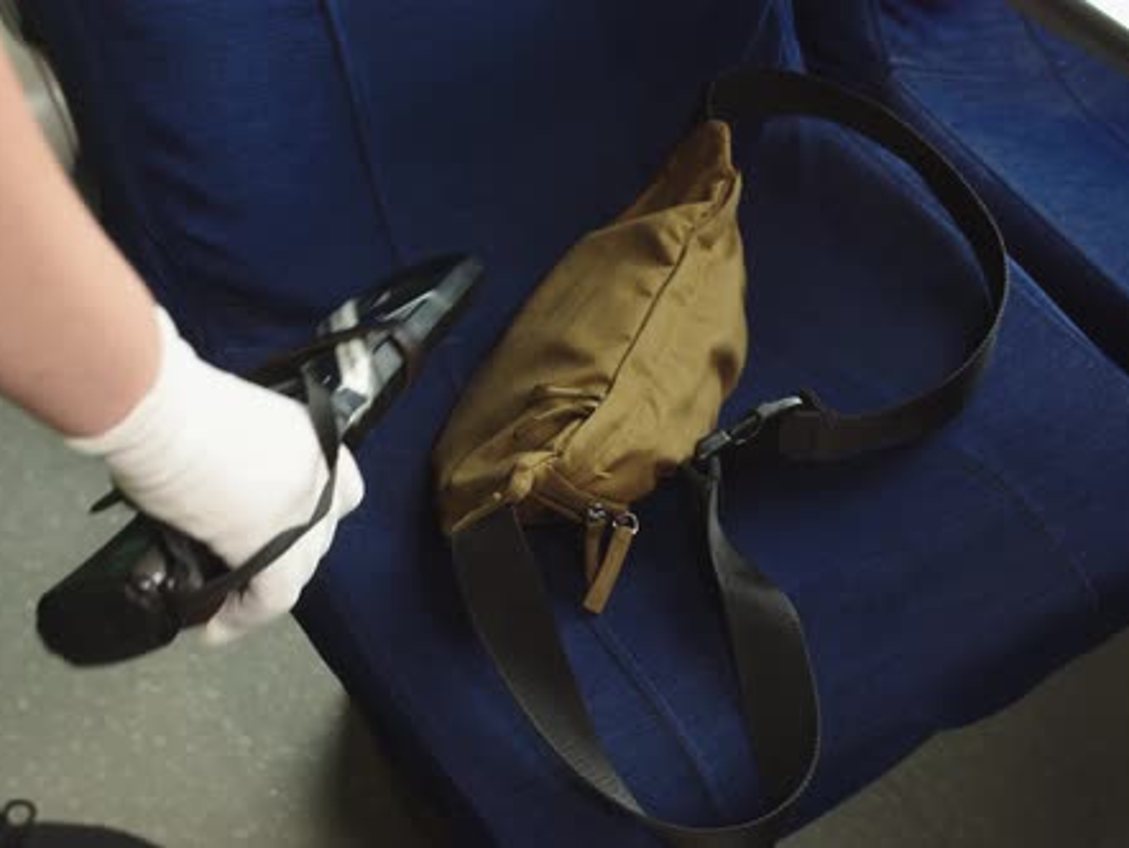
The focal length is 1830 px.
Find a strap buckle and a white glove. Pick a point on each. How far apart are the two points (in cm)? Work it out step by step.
Strap buckle: at (747, 427), depth ≈ 93.8 cm
White glove: at (228, 476), depth ≈ 75.2 cm
Gap in the image plane ≈ 22.7 cm
Depth gap = 93.8 - 75.2 = 18.6 cm
Straight-line distance = √(gap in the image plane² + depth gap²) = √(22.7² + 18.6²) = 29.3 cm
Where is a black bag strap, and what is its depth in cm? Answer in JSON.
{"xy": [954, 197], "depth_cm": 103.9}
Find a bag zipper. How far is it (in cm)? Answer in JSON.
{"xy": [609, 555], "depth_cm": 90.4}
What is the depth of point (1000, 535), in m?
0.949
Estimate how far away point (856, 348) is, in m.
1.025
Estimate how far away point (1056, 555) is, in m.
0.947
